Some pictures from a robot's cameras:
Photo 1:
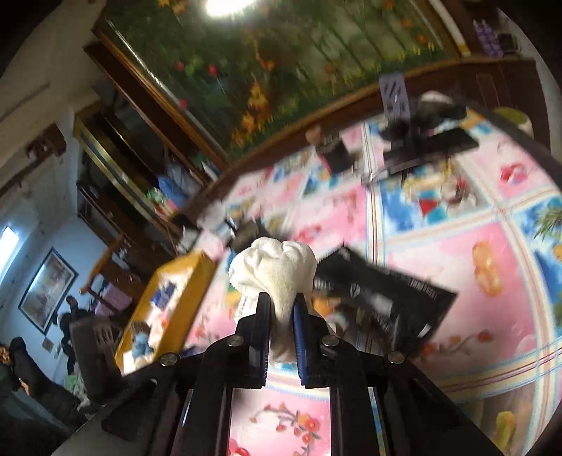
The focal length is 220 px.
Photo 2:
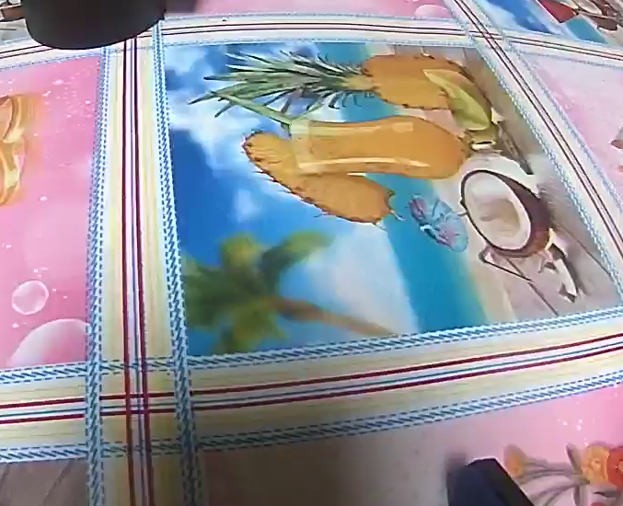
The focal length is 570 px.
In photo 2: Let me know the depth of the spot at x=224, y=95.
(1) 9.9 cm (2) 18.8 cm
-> (2)
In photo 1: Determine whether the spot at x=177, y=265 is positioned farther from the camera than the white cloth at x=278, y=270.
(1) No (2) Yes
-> (2)
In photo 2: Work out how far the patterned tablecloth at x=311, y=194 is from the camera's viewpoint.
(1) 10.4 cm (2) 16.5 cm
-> (2)
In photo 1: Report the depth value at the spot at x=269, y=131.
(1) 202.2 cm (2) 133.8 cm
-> (2)
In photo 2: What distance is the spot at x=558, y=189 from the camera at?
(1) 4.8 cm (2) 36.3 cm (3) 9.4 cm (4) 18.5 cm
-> (4)
